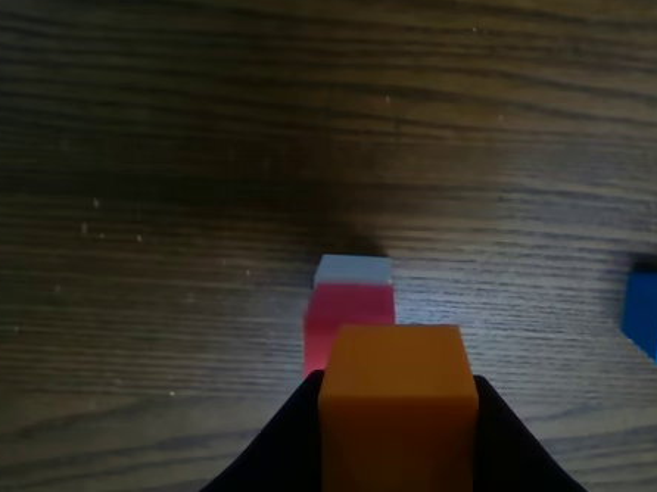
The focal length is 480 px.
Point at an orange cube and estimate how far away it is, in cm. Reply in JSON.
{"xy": [396, 404], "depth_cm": 7.8}
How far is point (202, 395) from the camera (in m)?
0.194
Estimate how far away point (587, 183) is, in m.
0.181
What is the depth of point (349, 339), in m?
0.094
